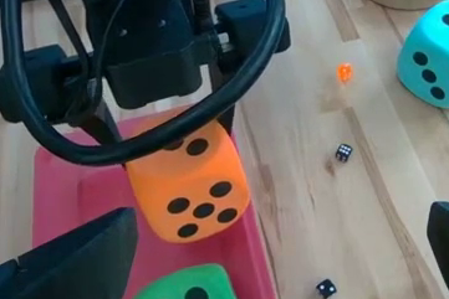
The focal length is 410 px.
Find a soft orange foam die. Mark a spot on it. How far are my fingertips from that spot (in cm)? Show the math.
Where the fingertips would meet: at (292, 229), depth: about 10.9 cm
Soft orange foam die: at (185, 181), depth: about 28.0 cm
Ahead = object depth - fingertip depth = 28.0 - 10.9 = 17.1 cm
Right of the fingertips: about -5.7 cm
Down from the fingertips: about -0.4 cm
Total distance = sqrt(ahead^2 + right^2 + down^2) = sqrt(17.1^2 + (-5.7)^2 + (-0.4)^2) = 18.0 cm
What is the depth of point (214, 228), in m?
0.322
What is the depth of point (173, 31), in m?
0.206
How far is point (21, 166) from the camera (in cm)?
45.0
